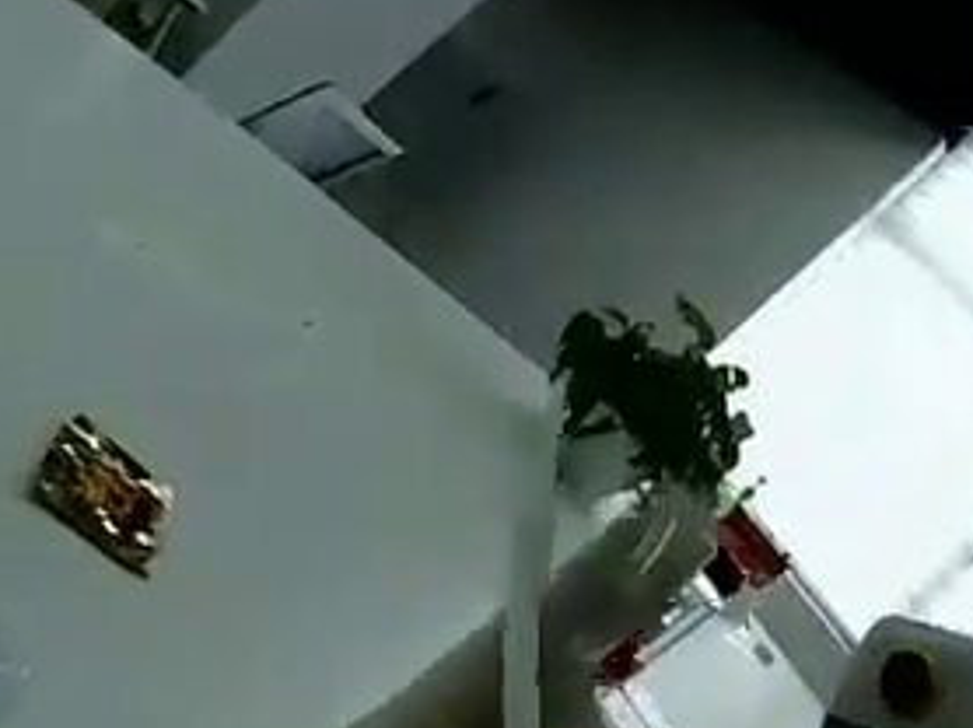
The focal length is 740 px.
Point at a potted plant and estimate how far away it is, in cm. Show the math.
Location: (645, 397)
Edges: (565, 413), (725, 397)
Apparent size = √((725 − 565)² + (413 − 397)²) = 161 px
True size ≈ 25.1 cm
Distance from the camera = focal length × true size / apparent size = 740 × 25.1 / 161 = 115.4 cm
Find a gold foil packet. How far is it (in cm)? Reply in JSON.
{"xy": [92, 484], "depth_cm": 27.7}
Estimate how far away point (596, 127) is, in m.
3.03
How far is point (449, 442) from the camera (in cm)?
77.0
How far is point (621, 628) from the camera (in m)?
0.23
